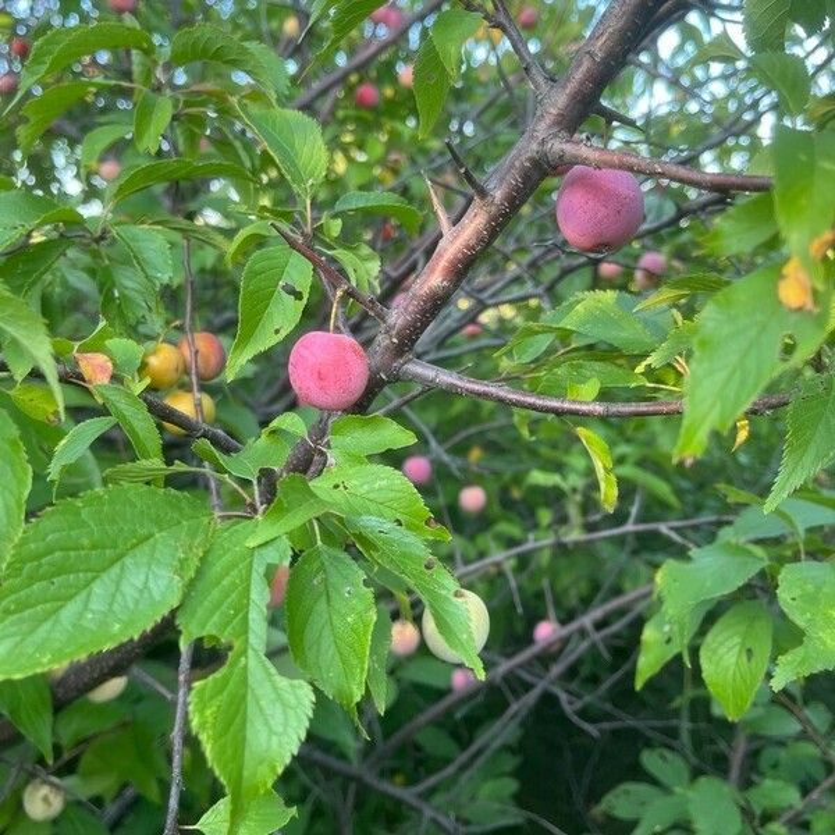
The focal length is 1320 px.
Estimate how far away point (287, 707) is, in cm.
32.2
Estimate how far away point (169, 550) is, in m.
0.336
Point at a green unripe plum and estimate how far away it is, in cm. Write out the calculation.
Location: (475, 625)
Endpoints: (429, 650), (486, 608)
Size in pixels = √((486 - 429)² + (650 - 608)²) = 71 px
Real size ≈ 2.4 cm
Distance = focal length × real size / size in pixels = 1320 × 2.4 / 71 = 44.6 cm
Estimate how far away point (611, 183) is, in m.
0.424
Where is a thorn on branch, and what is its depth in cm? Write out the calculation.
Location: (439, 209)
Endpoints: (425, 174), (447, 234)
Size in pixels = √((447 - 425)² + (234 - 174)²) = 64 px
Real size ≈ 1.9 cm
Distance = focal length × real size / size in pixels = 1320 × 1.9 / 64 = 39.2 cm
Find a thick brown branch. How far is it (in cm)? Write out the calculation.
Location: (555, 404)
Endpoints: (400, 373), (786, 404)
Size in pixels = √((786 - 400)² + (404 - 373)²) = 387 px
Real size ≈ 11.1 cm
Distance = focal length × real size / size in pixels = 1320 × 11.1 / 387 = 37.9 cm
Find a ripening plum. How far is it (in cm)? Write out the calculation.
Location: (599, 208)
Endpoints: (557, 210), (643, 205)
Size in pixels = √((643 - 557)² + (210 - 205)²) = 86 px
Real size ≈ 2.8 cm
Distance = focal length × real size / size in pixels = 1320 × 2.8 / 86 = 43.0 cm
